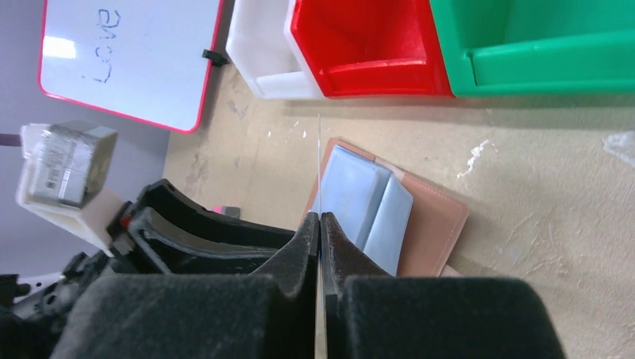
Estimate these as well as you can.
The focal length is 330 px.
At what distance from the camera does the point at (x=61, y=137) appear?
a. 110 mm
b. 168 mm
b

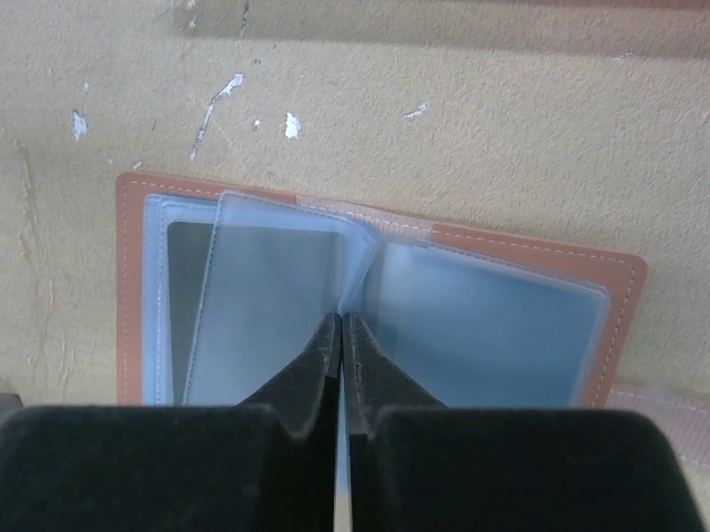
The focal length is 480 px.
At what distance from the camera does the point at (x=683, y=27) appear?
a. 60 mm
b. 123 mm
b

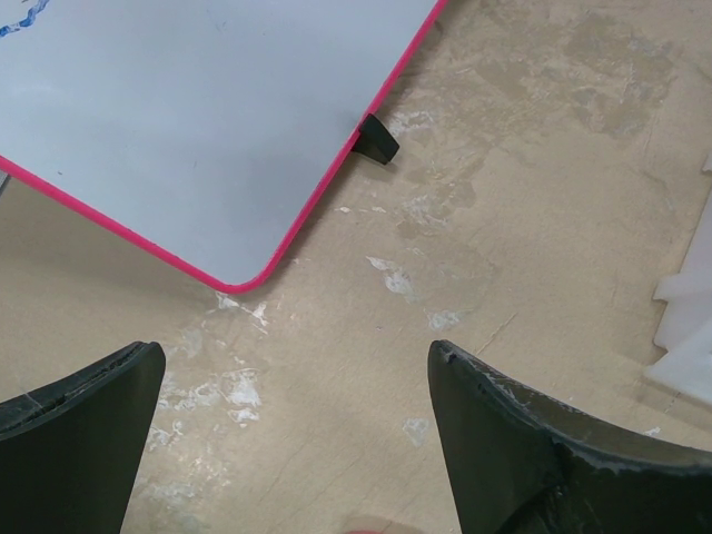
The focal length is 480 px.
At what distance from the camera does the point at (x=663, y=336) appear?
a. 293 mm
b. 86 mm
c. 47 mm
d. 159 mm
a

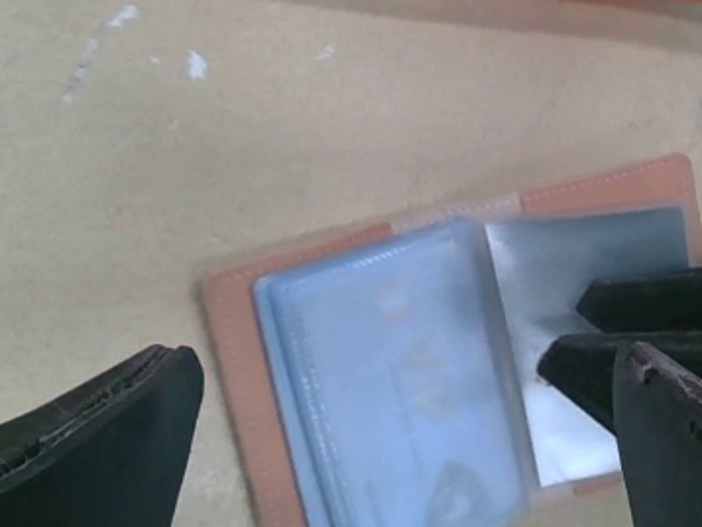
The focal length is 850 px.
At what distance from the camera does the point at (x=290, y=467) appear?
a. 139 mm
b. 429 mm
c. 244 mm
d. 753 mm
c

